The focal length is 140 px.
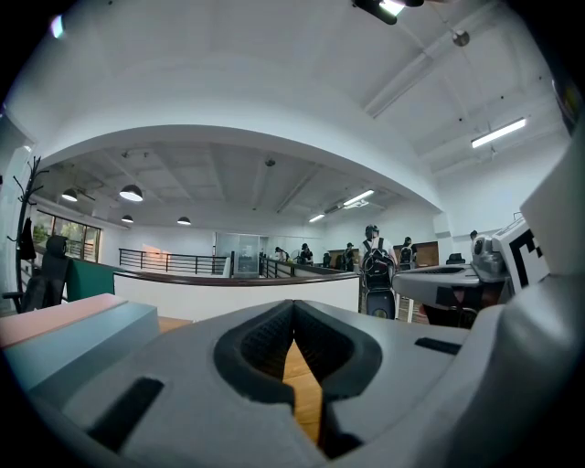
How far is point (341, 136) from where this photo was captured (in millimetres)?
1326

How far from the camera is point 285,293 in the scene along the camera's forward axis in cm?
82.0

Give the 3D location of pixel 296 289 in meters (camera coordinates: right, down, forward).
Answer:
(0.033, 0.368, 0.849)

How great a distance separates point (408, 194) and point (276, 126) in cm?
224.8

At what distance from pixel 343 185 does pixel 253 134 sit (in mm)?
3837

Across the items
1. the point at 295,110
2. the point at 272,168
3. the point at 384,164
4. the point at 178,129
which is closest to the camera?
the point at 178,129

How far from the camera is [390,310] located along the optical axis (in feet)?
3.769

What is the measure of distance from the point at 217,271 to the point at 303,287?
5663 millimetres

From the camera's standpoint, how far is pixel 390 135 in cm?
185.4

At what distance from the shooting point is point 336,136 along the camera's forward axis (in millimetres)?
1298

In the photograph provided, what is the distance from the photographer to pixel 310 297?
870 mm

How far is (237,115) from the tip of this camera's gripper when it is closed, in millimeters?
1430

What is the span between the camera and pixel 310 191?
4.716m

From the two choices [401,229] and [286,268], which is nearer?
[286,268]

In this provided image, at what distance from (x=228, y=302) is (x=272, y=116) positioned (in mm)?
1538

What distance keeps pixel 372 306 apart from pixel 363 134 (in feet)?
7.077

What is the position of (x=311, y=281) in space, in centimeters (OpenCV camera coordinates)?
(13.3, 33.0, 89.7)

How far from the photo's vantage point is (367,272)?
54.44 inches

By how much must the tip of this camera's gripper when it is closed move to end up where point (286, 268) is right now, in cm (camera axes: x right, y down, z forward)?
(-11.8, 74.5, 288.7)

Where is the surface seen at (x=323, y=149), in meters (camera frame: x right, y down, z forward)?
(0.298, -0.784, 1.168)

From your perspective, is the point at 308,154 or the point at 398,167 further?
the point at 398,167

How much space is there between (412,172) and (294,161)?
2.682 metres

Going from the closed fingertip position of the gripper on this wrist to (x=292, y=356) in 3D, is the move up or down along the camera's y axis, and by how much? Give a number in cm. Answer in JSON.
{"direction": "down", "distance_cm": 44.1}

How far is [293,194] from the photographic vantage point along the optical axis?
4875 millimetres

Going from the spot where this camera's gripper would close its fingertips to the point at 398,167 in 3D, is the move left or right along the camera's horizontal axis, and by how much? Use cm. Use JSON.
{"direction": "right", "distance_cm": 163.1}

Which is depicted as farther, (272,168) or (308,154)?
(272,168)

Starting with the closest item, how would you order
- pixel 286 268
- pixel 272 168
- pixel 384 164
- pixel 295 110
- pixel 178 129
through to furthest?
pixel 178 129
pixel 295 110
pixel 384 164
pixel 286 268
pixel 272 168
